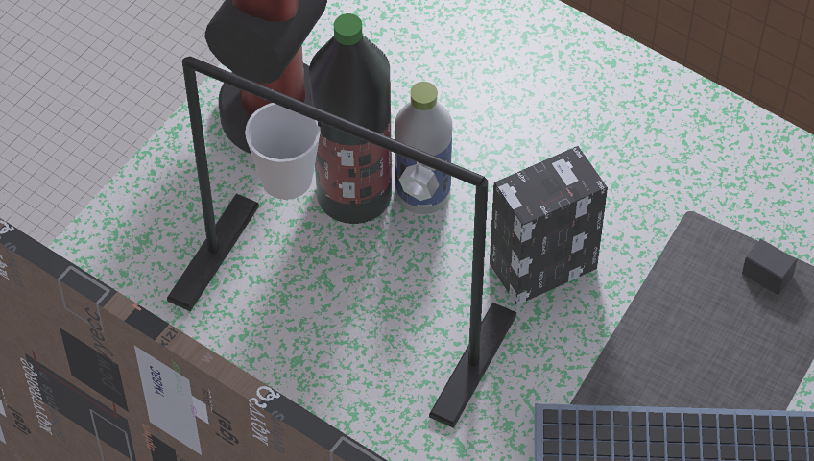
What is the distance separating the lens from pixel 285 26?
245.7cm

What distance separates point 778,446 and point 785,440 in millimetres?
10

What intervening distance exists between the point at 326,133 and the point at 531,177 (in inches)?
9.05

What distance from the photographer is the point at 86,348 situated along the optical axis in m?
1.982

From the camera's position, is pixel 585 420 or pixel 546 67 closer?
pixel 585 420

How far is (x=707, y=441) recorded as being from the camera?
7.844 feet

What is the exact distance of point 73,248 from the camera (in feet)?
8.364

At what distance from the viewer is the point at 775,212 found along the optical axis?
2575mm

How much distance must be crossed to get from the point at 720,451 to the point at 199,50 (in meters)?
1.418

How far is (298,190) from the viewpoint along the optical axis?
89.02 inches

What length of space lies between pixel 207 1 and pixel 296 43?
3.710 ft

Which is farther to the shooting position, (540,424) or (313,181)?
(313,181)

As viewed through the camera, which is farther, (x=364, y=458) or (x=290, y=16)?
(x=290, y=16)

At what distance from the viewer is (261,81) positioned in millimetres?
2505

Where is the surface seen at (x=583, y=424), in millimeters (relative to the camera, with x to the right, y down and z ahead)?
(191, 210, 2405)

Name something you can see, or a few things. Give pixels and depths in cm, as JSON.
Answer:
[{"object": "cup", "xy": [283, 150], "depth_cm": 228.7}]

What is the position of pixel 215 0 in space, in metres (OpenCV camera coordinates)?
(-0.309, -0.371, 3.580)

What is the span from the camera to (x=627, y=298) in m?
2.511
